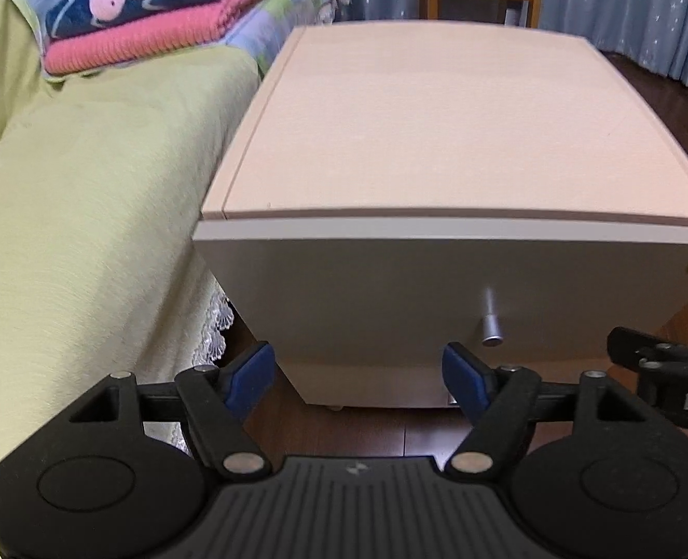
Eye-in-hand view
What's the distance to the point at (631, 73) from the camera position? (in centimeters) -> 108cm.
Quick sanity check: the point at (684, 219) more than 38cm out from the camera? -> No.
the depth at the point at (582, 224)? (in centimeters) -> 24cm.
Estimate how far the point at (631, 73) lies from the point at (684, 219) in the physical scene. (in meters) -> 1.44m.
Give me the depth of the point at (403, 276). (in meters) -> 0.29m.
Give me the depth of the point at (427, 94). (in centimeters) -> 33cm.
